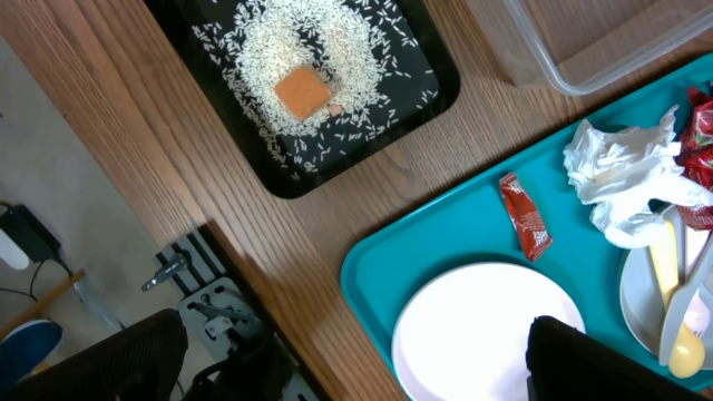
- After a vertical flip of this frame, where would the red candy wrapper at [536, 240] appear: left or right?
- right
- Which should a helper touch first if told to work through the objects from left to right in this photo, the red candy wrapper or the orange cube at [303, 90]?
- the orange cube
